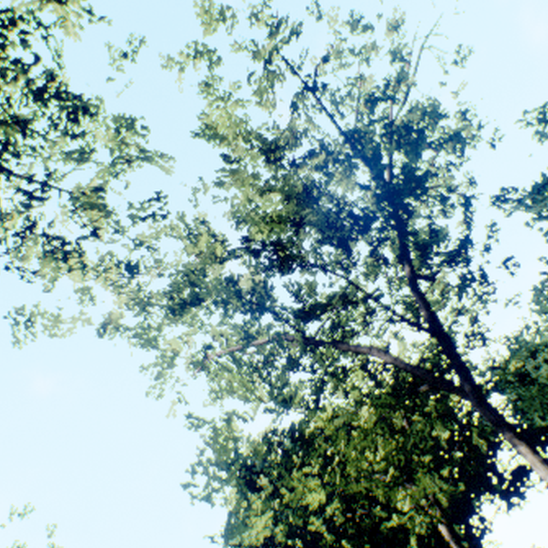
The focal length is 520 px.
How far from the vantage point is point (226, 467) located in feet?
143

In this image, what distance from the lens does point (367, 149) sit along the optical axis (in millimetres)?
20112

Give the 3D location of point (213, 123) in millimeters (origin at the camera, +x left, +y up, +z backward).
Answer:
(2205, 5676, -19556)

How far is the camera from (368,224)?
749 inches

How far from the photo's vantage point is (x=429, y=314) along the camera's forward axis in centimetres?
1913

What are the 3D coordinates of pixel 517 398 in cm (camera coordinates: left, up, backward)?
(-2548, -1280, -5377)

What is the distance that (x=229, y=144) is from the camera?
1907 cm

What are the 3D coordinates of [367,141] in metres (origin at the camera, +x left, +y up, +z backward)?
(-4.00, 5.64, -21.83)

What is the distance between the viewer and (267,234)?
21020 mm

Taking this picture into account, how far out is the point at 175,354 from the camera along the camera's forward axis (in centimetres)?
2431

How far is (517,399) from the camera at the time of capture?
5365 cm

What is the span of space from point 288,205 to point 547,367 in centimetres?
4119

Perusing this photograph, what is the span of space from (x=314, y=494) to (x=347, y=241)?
1927cm

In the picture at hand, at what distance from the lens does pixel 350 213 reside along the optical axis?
793 inches
